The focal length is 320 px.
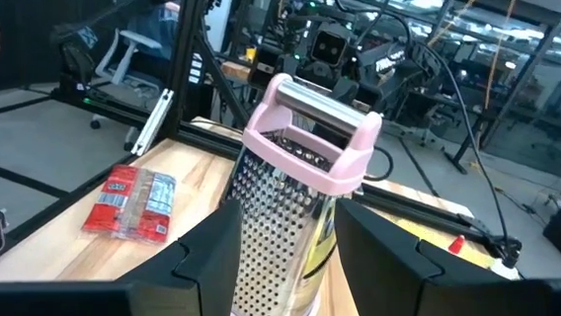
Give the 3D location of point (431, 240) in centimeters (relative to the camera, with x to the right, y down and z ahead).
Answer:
(29.7, 16.3, 64.7)

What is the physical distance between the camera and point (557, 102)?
14.185ft

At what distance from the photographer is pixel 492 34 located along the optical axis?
4152mm

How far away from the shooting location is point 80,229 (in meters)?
0.395

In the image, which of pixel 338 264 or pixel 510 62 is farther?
pixel 510 62

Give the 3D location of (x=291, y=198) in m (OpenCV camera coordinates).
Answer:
(0.010, 0.036, 0.285)

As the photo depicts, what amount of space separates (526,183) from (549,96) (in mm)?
1170

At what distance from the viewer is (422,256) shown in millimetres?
68

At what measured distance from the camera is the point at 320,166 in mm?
327

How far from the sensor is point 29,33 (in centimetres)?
249.5

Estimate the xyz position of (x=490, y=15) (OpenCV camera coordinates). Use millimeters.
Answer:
(2581, -1758, 4086)

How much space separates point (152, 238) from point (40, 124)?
2.447 metres

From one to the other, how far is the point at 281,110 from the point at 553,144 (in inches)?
219.52

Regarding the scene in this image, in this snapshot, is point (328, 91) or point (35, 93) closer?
point (328, 91)

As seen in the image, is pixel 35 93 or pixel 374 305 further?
pixel 35 93

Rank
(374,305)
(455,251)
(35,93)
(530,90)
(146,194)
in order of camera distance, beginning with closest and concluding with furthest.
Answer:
(374,305) → (455,251) → (146,194) → (35,93) → (530,90)

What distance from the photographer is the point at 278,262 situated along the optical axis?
300 millimetres

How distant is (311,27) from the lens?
489mm

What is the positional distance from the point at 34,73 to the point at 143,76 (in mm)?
1451

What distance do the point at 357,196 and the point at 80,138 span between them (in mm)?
2232

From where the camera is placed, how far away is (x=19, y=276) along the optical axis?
0.314 metres

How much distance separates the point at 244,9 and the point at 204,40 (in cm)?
239.0

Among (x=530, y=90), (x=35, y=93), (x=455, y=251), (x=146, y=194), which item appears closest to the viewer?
(x=455, y=251)
